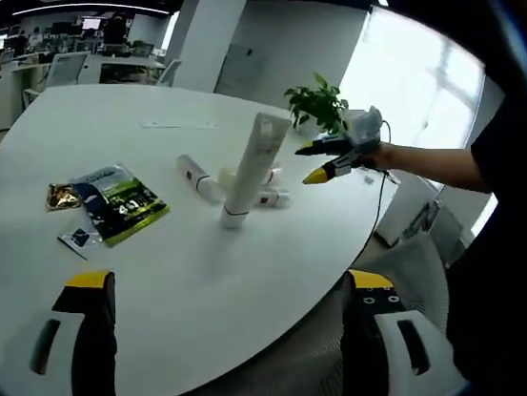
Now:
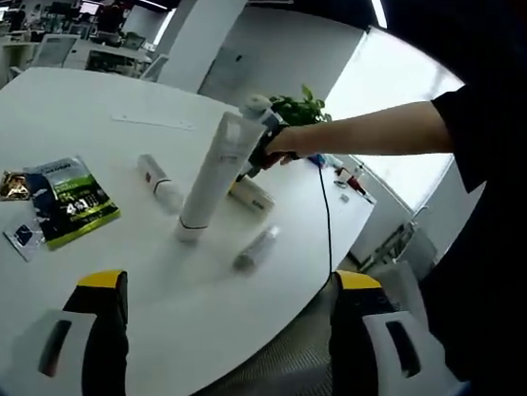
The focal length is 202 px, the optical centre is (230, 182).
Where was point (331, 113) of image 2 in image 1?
[347, 98]
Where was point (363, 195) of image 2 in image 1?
[387, 176]
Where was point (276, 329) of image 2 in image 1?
[315, 300]
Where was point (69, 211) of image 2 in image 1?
[121, 212]
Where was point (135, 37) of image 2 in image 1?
[143, 45]
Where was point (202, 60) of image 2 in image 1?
[213, 59]
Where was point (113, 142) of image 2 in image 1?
[149, 148]
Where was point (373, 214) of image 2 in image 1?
[397, 194]
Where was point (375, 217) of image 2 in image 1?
[400, 196]
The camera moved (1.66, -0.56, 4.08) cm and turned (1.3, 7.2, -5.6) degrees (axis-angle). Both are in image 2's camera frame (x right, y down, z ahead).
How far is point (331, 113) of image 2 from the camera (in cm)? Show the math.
Same point in image 1: (347, 98)
Lens distortion: too large to triangulate
Depth by eye ~ 225.6 cm
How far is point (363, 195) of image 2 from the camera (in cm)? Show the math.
Same point in image 1: (387, 176)
Lens distortion: too large to triangulate
Depth by eye ~ 125.8 cm
